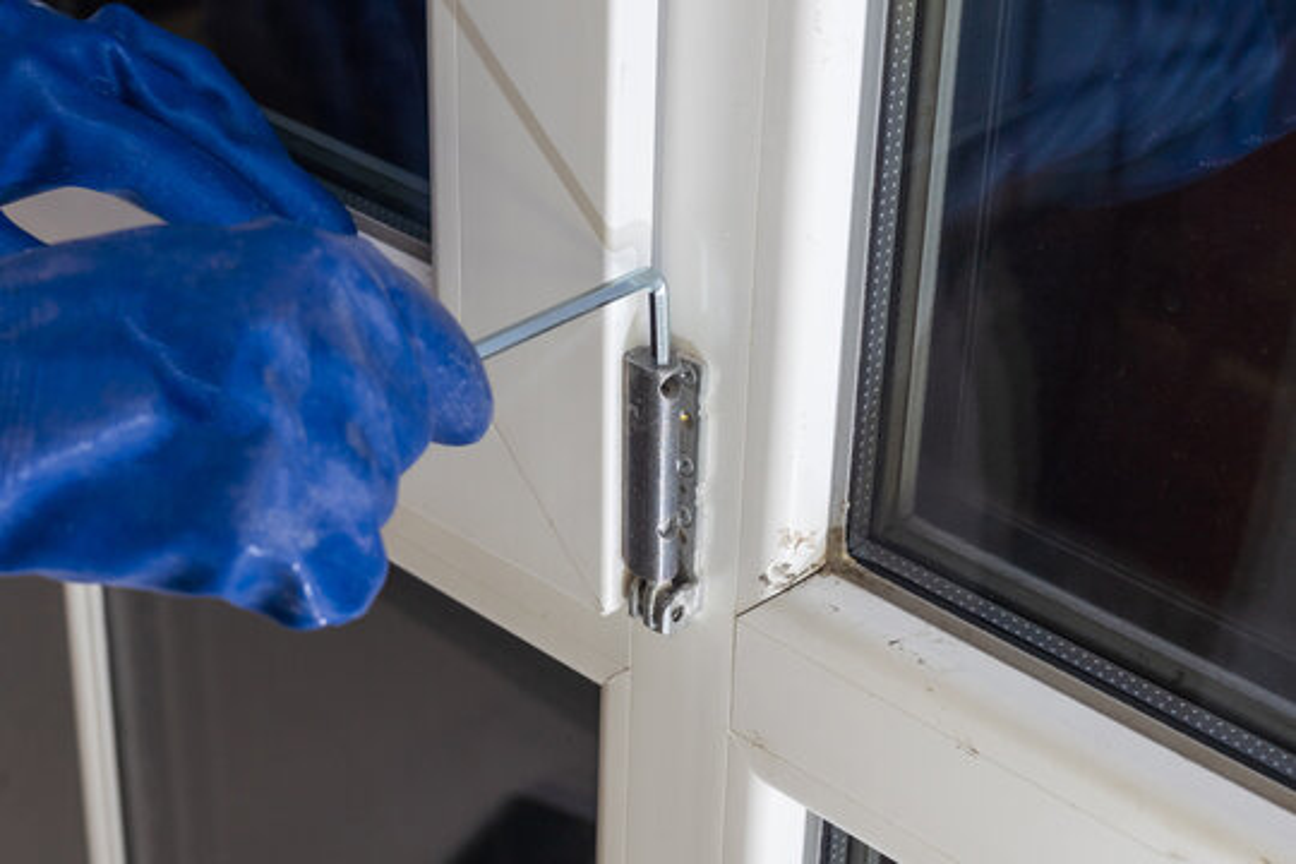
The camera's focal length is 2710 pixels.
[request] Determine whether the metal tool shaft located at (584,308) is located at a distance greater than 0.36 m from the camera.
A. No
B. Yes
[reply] B
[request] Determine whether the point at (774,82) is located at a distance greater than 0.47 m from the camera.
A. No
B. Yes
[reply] B
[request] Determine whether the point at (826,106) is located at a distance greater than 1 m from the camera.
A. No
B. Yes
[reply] A
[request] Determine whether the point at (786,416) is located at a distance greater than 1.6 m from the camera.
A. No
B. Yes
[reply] A
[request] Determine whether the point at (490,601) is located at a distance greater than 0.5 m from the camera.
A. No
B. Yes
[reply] B
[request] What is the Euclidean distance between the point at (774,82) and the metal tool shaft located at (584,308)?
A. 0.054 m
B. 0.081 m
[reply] B
